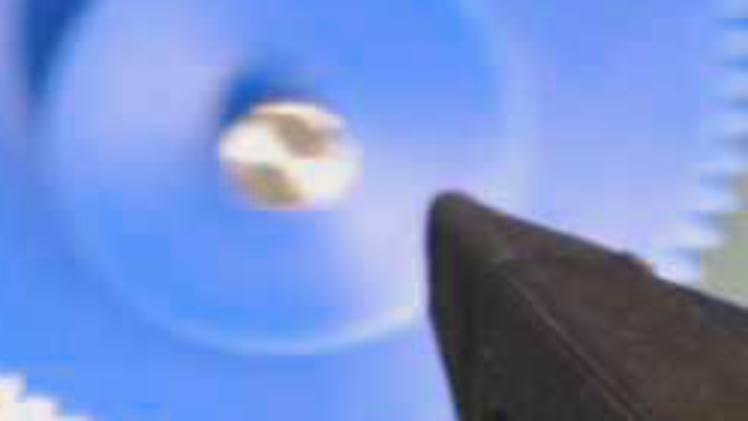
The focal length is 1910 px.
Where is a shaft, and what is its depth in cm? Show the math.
Position in the image: (286, 151)
Edges: (220, 156), (355, 156)
Size in pixels = 355 - 220 = 135 px
Actual size ≈ 1.4 cm
Distance from the camera = focal length × actual size / size in pixels = 1910 × 1.4 / 135 = 19.8 cm
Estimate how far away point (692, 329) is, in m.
0.12
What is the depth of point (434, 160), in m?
0.21
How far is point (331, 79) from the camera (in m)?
0.20
